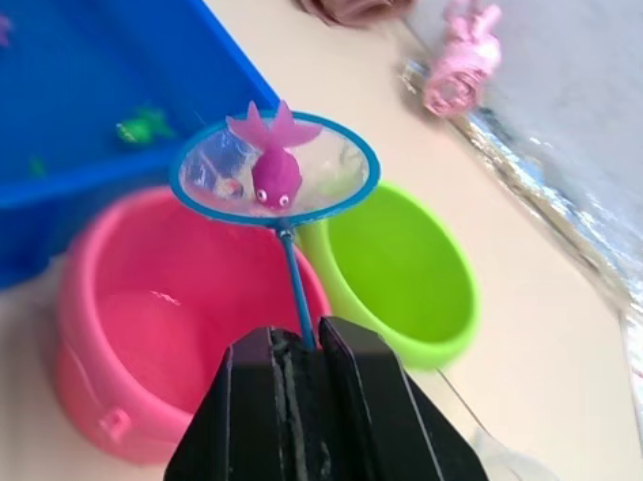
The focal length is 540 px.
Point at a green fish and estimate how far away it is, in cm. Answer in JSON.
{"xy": [140, 131], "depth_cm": 33.5}
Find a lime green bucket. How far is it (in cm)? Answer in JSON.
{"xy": [394, 273], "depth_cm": 33.6}
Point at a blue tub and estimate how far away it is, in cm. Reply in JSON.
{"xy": [110, 42], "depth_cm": 36.9}
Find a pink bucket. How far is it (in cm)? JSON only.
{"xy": [165, 284], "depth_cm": 26.7}
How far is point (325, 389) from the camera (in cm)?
7.4
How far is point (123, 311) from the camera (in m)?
0.260
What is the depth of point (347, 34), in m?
0.596
